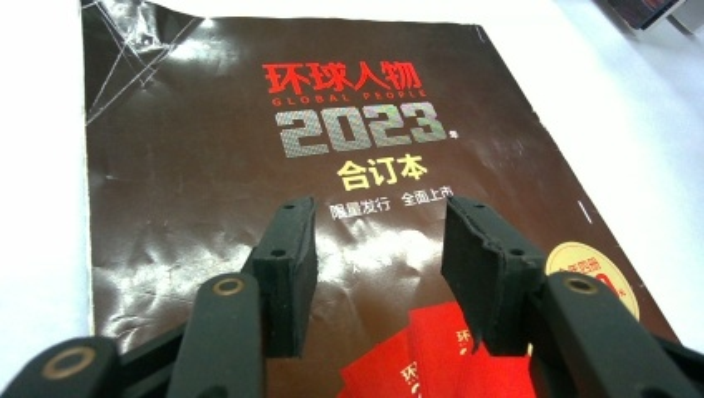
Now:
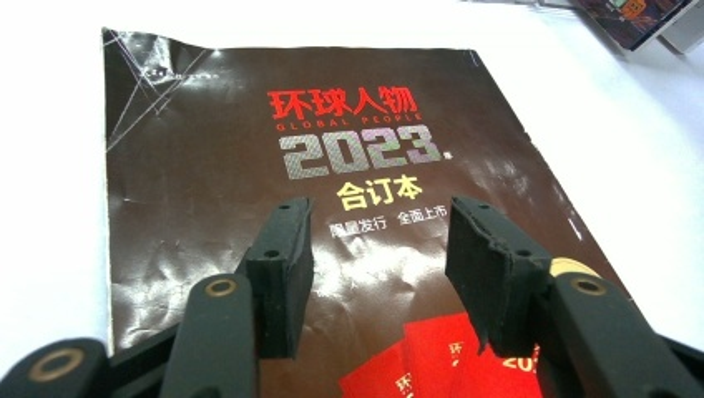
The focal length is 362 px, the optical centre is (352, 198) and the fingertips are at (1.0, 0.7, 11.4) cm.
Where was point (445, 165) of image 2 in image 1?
[451, 144]
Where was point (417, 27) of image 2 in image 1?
[421, 0]
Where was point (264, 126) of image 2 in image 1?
[259, 101]
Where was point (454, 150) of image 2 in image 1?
[460, 128]
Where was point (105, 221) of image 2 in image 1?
[85, 199]
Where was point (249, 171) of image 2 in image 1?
[244, 148]
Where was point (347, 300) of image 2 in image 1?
[349, 286]
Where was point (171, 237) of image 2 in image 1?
[159, 218]
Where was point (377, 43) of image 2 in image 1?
[377, 17]
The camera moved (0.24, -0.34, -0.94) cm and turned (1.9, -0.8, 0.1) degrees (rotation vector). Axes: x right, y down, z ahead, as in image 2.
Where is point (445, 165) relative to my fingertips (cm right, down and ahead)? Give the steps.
Same point in image 1: (451, 144)
Lens distortion: small
Without the rotation = (451, 144) rotated by (-1.9, 0.8, -0.1) degrees = (456, 156)
Disparity in x = 456 − 445 = 11 px
Pixels from centre = 456 − 352 = 104 px
Depth = (focal length × move right − pixels from centre × move ahead) / disparity = (362 × 0.24 − 104 × (-0.94)) / 11 = (86.88 − (-97.76)) / 11 = 184.64 / 11 = 16.8 cm
Right of the camera = (x − centre x) × depth / focal length = (445 − 352) × 16.8 / 362 = 4.3 cm
Down from the camera = (y − centre y) × depth / focal length = (165 − 198) × 16.8 / 362 = -1.5 cm
Offset = (right, down, depth) − fingertips = (4.3, -1.5, 16.8) − (1.0, 0.7, 11.4) = (3.3, -2.2, 5.4) cm
Between the fingers? no
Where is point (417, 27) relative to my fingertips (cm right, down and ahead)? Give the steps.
Same point in image 1: (421, 0)
Lens distortion: small
Without the rotation = (421, 0) rotated by (-1.9, 0.8, -0.1) degrees = (425, 15)
Disparity in y = 15 − 27 = -12 px
Pixels from centre = 15 − 198 = -183 px
Depth = (focal length × move down − pixels from centre × move ahead) / disparity = (362 × (-0.34) − (-183) × (-0.94)) / (-12) = (-123.08 − 172.02) / (-12) = -295.1 / (-12) = 24.6 cm
Right of the camera ≈ 4.5 cm
Down from the camera ≈ -11.8 cm
Offset = (right, down, depth) − fingertips = (4.5, -11.8, 24.6) − (1.0, 0.7, 11.4) = (3.5, -12.5, 13.2) cm
Between the fingers? no
